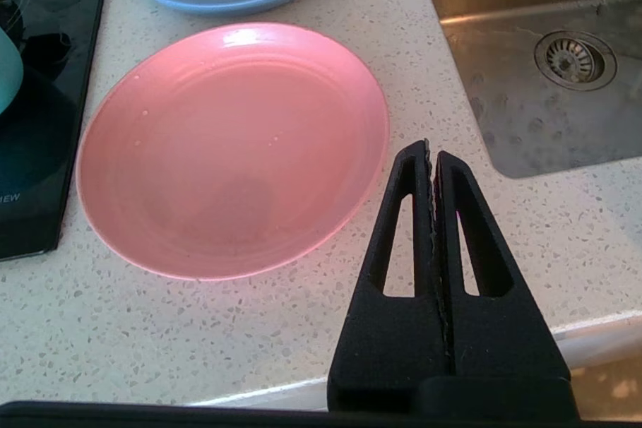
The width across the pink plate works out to 19.7 centimetres.
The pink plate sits 32.0 centimetres from the camera.
